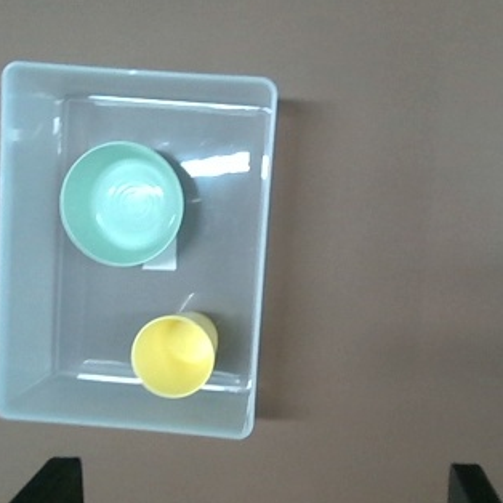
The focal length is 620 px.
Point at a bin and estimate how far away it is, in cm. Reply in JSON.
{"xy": [31, 337], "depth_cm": 61.8}
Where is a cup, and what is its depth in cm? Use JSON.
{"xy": [172, 358], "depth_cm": 58.5}
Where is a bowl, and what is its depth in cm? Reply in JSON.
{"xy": [122, 205], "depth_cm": 64.6}
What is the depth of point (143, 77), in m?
0.547
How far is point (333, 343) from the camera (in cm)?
65.1
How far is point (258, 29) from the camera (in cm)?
63.0
